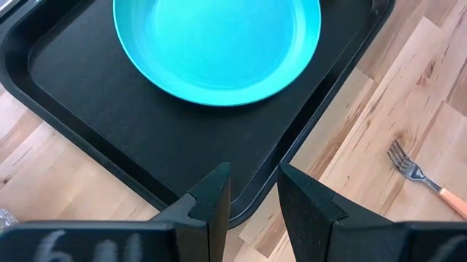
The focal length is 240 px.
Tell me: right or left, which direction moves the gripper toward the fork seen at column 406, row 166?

right

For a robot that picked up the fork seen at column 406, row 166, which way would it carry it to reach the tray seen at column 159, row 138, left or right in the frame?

left

